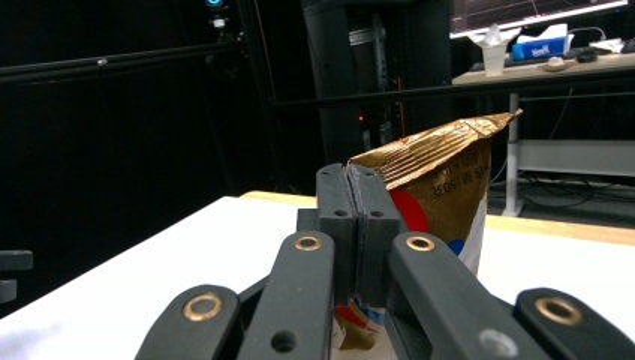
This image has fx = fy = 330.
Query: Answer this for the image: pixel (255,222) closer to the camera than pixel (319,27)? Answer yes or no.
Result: yes
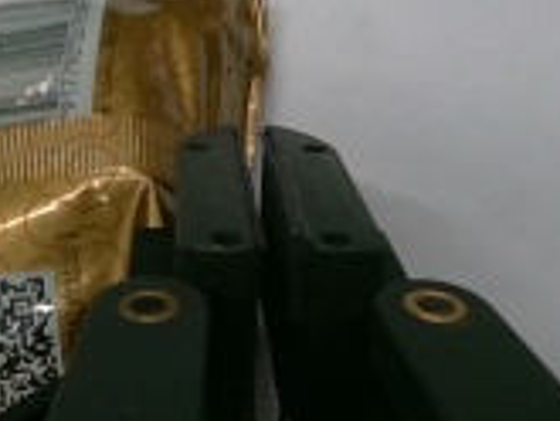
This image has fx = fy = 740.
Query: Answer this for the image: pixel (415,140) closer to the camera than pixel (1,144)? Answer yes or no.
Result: no
